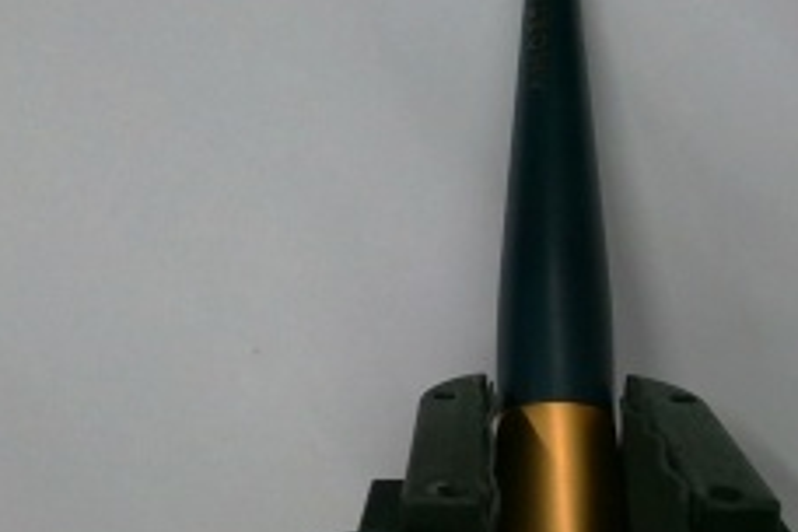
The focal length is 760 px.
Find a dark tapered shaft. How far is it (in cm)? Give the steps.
Position in the image: (551, 225)
Endpoints: (509, 185), (596, 185)
Apparent size = 596 - 509 = 87 px
True size ≈ 1.2 cm
Depth = focal length · true size / apparent size = 760 · 1.2 / 87 = 10.5 cm
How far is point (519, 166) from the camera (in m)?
0.11
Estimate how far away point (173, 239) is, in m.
0.14
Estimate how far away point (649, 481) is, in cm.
7.9
